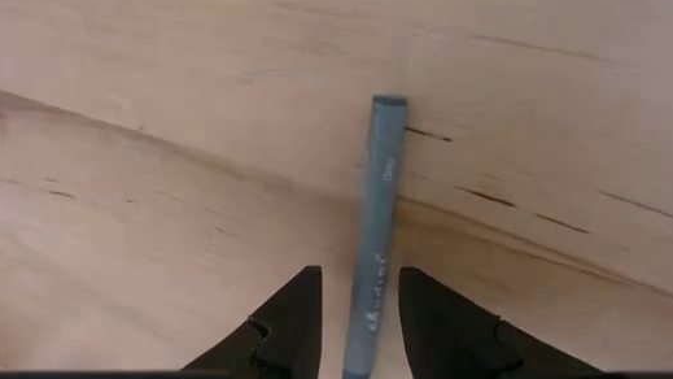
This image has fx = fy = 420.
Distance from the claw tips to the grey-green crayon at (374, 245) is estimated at 1 cm.
